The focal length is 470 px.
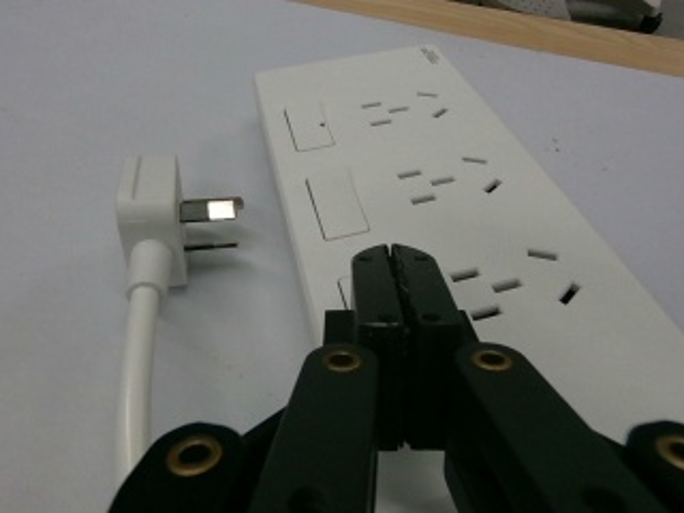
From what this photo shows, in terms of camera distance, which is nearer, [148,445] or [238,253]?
[148,445]

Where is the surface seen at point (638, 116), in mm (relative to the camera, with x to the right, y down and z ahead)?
(135, -64, 208)

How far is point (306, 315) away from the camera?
5.78 inches

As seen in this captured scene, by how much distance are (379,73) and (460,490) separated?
16.9cm

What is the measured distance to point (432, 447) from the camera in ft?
0.25

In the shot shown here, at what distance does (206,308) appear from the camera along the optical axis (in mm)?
150

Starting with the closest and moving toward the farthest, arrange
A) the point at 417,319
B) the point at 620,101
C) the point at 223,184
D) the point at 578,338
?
the point at 417,319 → the point at 578,338 → the point at 223,184 → the point at 620,101

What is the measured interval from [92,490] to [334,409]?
9.0 centimetres

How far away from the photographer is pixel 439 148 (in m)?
0.16

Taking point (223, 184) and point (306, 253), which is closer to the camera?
point (306, 253)

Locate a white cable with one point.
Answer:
(137, 362)

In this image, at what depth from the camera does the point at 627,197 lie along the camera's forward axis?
0.575ft

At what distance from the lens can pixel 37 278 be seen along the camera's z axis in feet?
0.53

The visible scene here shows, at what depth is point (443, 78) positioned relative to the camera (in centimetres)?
19.0

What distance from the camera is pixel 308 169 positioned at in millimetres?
155

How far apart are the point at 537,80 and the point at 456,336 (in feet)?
0.67

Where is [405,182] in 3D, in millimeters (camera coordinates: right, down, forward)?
(20, -24, 148)

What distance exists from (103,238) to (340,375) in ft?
0.46
